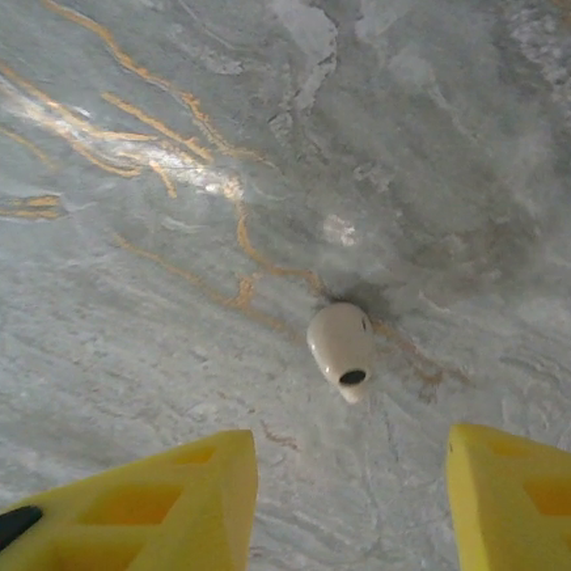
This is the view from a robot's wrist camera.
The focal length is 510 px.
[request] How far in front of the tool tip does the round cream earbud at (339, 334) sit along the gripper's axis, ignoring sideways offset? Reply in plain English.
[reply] The fingertips would draw even with the round cream earbud at (339, 334) after a forward move of 0.024 metres.
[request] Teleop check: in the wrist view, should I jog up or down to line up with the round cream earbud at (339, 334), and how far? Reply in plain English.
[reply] Relative to where the jaws point in the wrist view, the round cream earbud at (339, 334) is 0.009 metres up.
